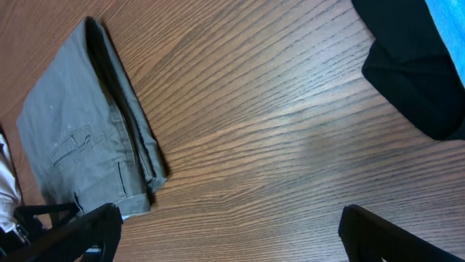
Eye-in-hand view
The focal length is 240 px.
Do I correct left or right to get aligned with the grey fabric located at (89, 143)? Answer in a sentence.
Relative to the gripper, the grey fabric located at (89, 143) is on the left.
how much to nudge the hand left or right for the black garment located at (407, 69)
Answer in a sentence.
Seen from the wrist camera, the black garment located at (407, 69) is offset from the fingertips by 13.4cm to the right.
How far to go forward till I'm level with the black garment located at (407, 69)? Answer in a sentence.
Depth-wise, along the approach, the black garment located at (407, 69) lies in front of the fingers by 10.9cm.
What's the approach distance from the fingertips to the grey fabric located at (89, 143)? Answer in a sentence.
The fingertips would draw level with the grey fabric located at (89, 143) after a forward move of 23.4cm.
Would you say the end effector should go up or down, in its camera view, to point directly at the black garment located at (407, 69)? Answer in a sentence.
The gripper, to aim squarely at the black garment located at (407, 69), must move in the image up.
